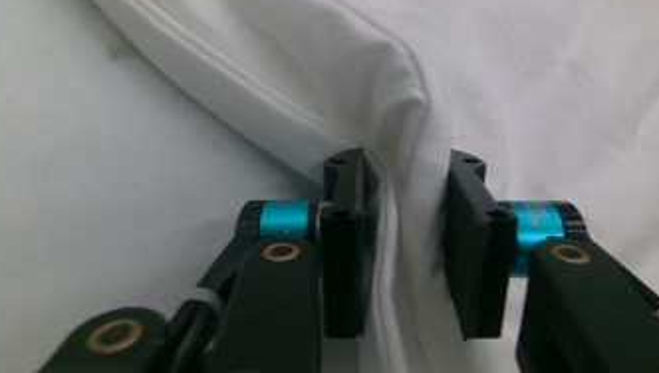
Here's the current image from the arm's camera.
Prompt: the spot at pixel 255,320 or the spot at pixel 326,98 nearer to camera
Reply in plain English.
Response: The closer one is the spot at pixel 255,320.

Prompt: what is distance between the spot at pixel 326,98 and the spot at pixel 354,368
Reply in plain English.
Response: Approximately 2.4 inches.

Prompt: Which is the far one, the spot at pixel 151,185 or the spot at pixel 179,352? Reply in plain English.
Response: It's the spot at pixel 151,185.

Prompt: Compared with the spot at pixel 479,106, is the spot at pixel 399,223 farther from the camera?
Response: No.

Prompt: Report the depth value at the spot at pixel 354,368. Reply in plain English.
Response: The depth is 3.4 inches.

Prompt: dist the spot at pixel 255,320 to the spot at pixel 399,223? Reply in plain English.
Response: Straight line: 1.7 inches.

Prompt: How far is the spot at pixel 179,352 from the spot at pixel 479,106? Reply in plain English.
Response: It comes to 4.9 inches.

